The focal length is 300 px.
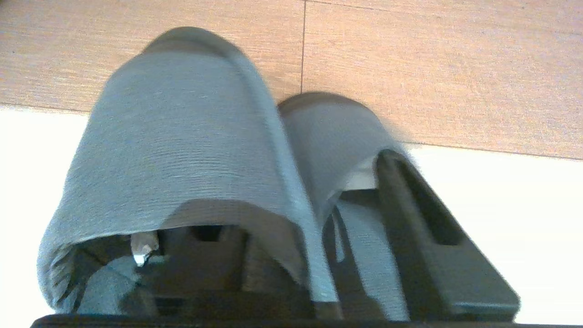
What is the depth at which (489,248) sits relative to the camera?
0.220 metres

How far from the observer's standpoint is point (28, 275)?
181 mm

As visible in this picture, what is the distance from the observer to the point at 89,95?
0.854 feet

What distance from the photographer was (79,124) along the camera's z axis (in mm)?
238
